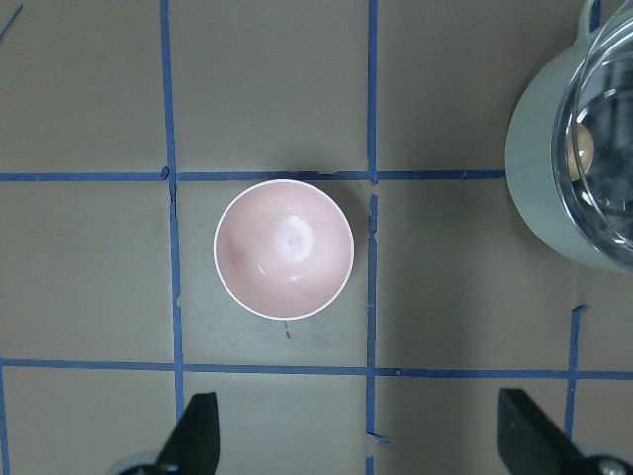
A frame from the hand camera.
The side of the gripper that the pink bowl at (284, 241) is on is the left.
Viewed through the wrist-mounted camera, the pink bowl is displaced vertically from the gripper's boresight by 0.014 m up.
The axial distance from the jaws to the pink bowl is 0.383 m.
